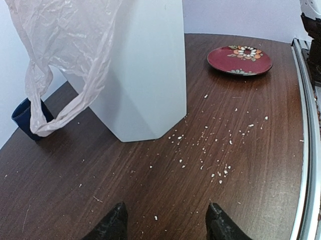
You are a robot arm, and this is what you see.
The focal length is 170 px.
Operator: Which way is the red flowered plate at [240, 59] from the gripper, left or right?
Robot: right
Operator: How much further along its pointing direction must the tool tip go to reach the level of the hanging bag at [65, 40] in m? Leave out the unit.
Robot: 0.084
Operator: Which side would I find the hanging bag at [65, 40] on relative to my fingers, left or right?
Robot: left
Operator: You're trying to reach the bin at [146, 75]. Move left or right?
Robot: left
Operator: How far to go forward till I'm level with the bin at [146, 75] in m? Leave out the unit.
Robot: 0.131
Operator: How far from the camera would you say the red flowered plate at [240, 59] is in m? Leave out the unit.
Robot: 0.359
